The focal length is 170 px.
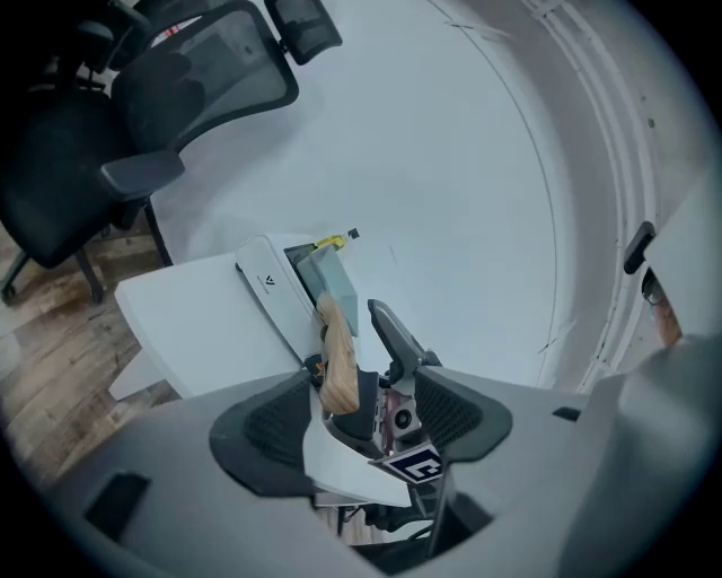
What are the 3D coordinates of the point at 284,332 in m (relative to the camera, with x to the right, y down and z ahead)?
(-0.121, 0.071, 0.254)

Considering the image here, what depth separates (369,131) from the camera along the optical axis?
52.7 centimetres

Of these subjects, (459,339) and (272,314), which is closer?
(272,314)

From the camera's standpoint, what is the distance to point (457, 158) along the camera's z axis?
22.58 inches

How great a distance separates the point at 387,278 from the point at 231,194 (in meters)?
0.735

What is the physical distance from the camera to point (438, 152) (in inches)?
22.24

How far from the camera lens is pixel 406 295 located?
28.51 inches

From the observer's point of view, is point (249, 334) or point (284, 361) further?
point (284, 361)

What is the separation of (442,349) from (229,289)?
3.075 ft

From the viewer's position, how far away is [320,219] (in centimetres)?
61.1

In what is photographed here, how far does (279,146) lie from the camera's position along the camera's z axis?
513 millimetres

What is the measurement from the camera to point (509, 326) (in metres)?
0.853

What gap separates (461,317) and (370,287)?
505 mm

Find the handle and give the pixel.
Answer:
(335, 364)

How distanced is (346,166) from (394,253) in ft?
1.262

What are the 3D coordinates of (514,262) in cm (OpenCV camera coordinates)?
(82.9, -13.9, 73.3)

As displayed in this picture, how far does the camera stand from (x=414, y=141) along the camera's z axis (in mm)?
548

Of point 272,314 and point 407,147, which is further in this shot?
point 407,147
